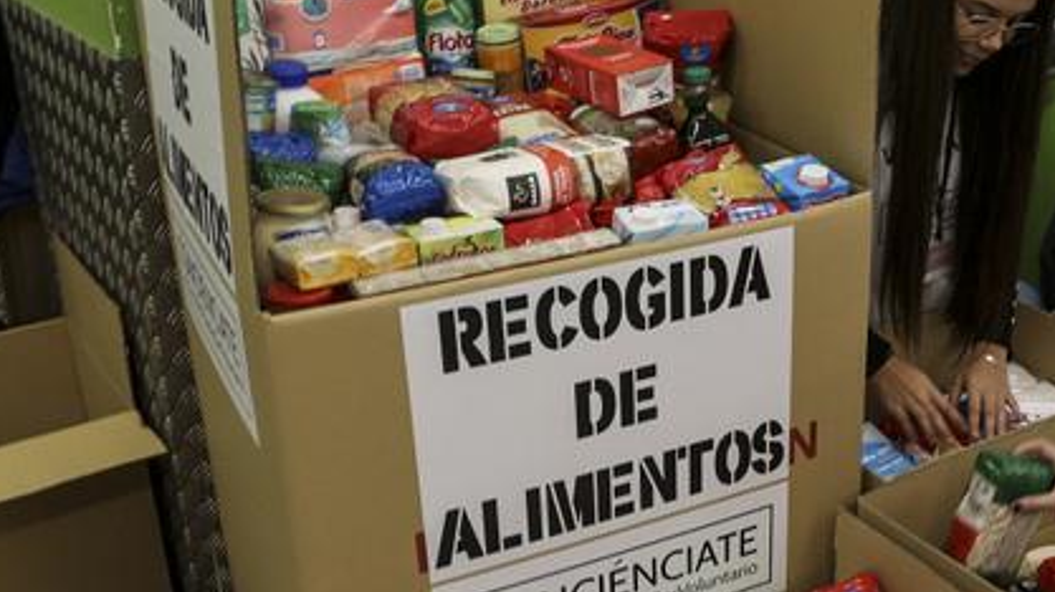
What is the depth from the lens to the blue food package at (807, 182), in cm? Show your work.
Edge pixels: (761, 167), (853, 187)
True span parallel to the image plane ~ 12.2 cm
Span in pixels = sqrt((853 - 761)**2 + (187 - 167)**2) = 94 px
Focal length ~ 1430 px
Distance from the camera = focal length * true span / span in pixels = 1430 * 12.2 / 94 = 185.6 cm
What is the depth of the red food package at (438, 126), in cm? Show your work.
Edge pixels: (391, 135), (499, 116)
True span parallel to the image plane ~ 13.4 cm
Span in pixels = sqrt((499 - 391)**2 + (135 - 116)**2) = 110 px
Distance from the camera = focal length * true span / span in pixels = 1430 * 13.4 / 110 = 174.2 cm
